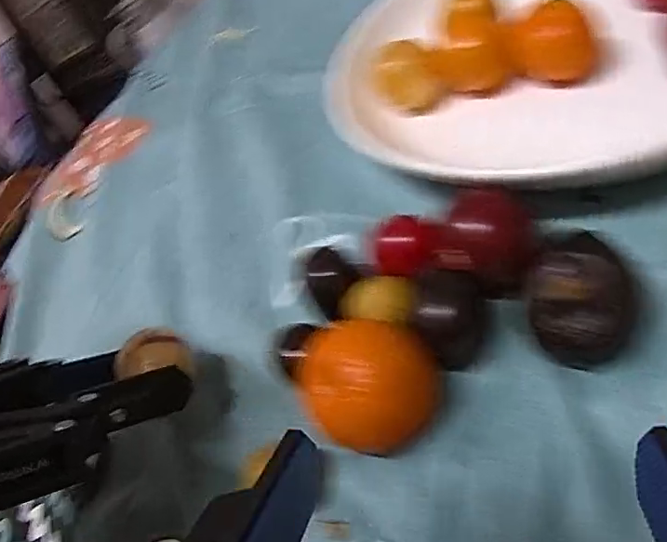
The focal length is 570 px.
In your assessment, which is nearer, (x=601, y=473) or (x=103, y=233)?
(x=601, y=473)

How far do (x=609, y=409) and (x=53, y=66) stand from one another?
202.1 centimetres

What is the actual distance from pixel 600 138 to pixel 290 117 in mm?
205

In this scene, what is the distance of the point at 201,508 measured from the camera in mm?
225

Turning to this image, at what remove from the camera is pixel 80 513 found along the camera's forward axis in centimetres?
25.9

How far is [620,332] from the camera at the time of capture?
15.9 cm

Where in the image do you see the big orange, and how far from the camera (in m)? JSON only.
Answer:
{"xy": [369, 383], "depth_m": 0.173}

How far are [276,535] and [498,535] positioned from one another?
3.63 inches

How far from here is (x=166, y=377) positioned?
22.2 centimetres

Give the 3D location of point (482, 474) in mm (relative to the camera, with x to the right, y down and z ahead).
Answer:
(45, 65, 169)

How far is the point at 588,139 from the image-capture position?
0.222 metres

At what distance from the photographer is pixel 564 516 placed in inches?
5.80

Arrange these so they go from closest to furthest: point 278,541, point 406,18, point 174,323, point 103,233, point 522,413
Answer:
point 278,541 < point 522,413 < point 174,323 < point 406,18 < point 103,233

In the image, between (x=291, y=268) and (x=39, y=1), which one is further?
(x=39, y=1)

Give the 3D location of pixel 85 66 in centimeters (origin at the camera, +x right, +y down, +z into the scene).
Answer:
(-81.5, -62.7, 160.6)

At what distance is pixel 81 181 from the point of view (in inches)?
19.37

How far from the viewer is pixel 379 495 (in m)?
0.186

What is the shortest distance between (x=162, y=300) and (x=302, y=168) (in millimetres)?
111
